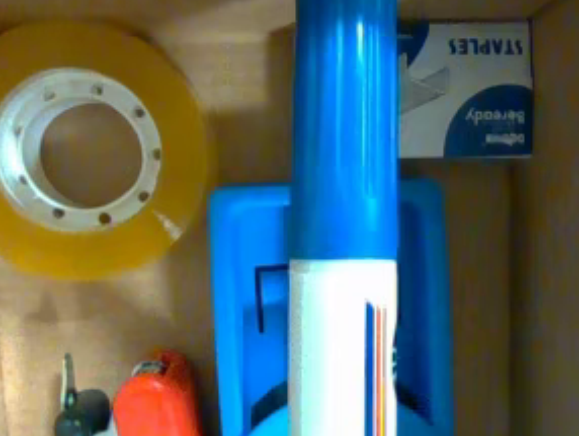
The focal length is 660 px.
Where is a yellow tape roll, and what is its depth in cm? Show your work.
Position in the image: (61, 65)
Opposite edges: (49, 23), (100, 277)
Size in pixels = sqrt((100 - 49)**2 + (277 - 23)**2) = 259 px
Actual size ~ 5.4 cm
Depth = focal length * actual size / size in pixels = 660 * 5.4 / 259 = 13.8 cm
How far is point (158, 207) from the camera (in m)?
0.146
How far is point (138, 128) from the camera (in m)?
0.143
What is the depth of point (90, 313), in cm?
16.1
